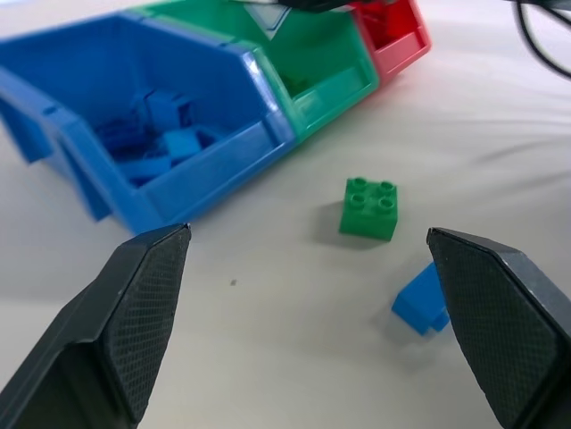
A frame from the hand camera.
If you had to point to where the blue block at (421, 306) is, would you point left or right of centre?
right
If this photo were rotated 180 degrees, which would then sit nearer the top edge, the blue block at (421, 306) or the green block at (369, 206)?
the blue block
